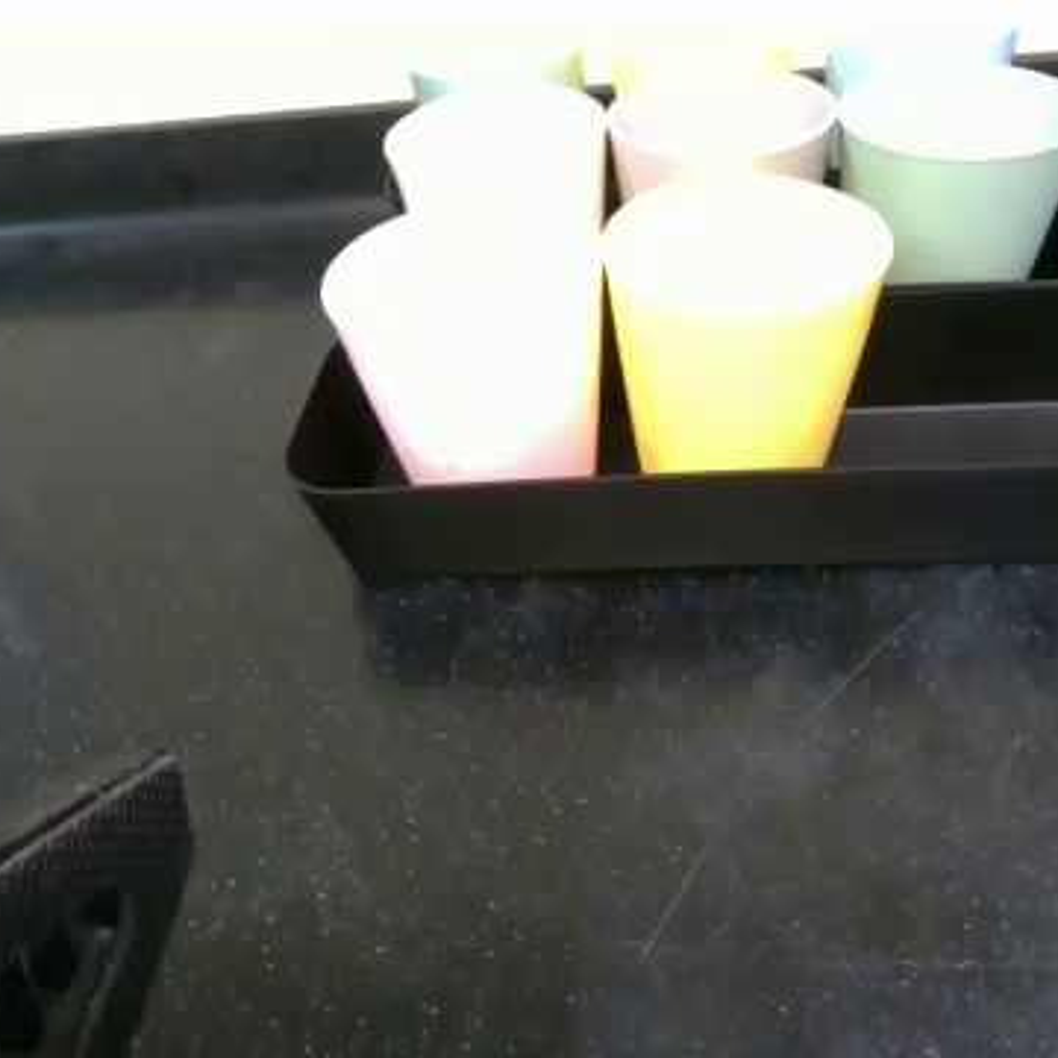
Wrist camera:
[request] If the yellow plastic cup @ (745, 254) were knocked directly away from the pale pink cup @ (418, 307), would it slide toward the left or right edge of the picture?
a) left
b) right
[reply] b)
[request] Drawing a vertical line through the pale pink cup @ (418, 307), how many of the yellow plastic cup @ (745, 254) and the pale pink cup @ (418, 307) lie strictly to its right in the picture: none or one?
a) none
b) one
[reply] b)
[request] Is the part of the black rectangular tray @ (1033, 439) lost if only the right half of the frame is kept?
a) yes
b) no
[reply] b)
